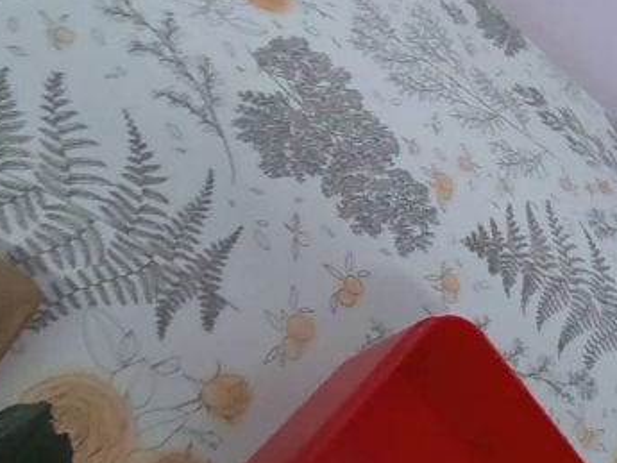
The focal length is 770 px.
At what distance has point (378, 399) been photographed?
332 millimetres

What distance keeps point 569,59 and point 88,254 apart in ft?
1.26

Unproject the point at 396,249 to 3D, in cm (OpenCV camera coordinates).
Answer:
(4.4, 0.8, 37.6)

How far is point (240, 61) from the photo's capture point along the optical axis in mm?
372

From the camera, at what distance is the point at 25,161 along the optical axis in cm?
29.7

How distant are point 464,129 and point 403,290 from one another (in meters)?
0.12

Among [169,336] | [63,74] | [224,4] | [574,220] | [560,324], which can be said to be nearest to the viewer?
[169,336]

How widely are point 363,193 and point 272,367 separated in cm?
10.5

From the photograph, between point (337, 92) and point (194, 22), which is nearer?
point (194, 22)

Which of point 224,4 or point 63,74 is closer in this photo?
point 63,74

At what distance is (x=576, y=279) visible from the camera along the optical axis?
1.453 ft

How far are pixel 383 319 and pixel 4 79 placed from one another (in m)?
0.18

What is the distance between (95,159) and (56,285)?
0.05 meters

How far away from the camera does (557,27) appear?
0.52 metres

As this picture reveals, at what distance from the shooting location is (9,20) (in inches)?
12.48

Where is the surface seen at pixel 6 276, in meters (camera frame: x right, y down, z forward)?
(-0.091, 0.013, 0.253)

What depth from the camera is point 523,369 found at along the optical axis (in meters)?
0.39

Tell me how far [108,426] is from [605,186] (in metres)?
0.36

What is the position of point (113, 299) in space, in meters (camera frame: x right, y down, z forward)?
(-0.069, 0.024, 0.294)

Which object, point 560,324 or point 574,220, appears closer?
point 560,324

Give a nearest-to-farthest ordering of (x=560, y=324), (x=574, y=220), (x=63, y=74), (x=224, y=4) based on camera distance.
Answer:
(x=63, y=74) → (x=224, y=4) → (x=560, y=324) → (x=574, y=220)

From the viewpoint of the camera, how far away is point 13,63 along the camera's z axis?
1.017 feet

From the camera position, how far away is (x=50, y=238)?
0.953ft
